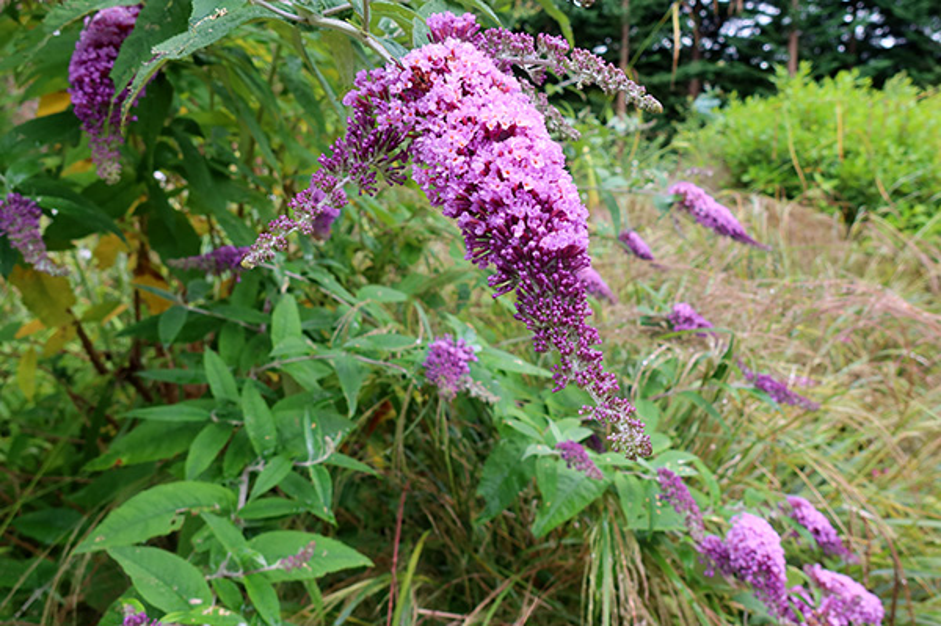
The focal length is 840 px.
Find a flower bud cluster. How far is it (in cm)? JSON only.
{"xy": [101, 85], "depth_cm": 64.8}
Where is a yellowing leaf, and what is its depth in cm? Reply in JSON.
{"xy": [44, 295], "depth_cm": 87.2}
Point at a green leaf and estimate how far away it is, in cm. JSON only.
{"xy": [156, 513], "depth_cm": 62.8}
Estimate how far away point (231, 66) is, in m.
0.763
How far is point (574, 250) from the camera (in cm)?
42.3
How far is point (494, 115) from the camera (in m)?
0.422
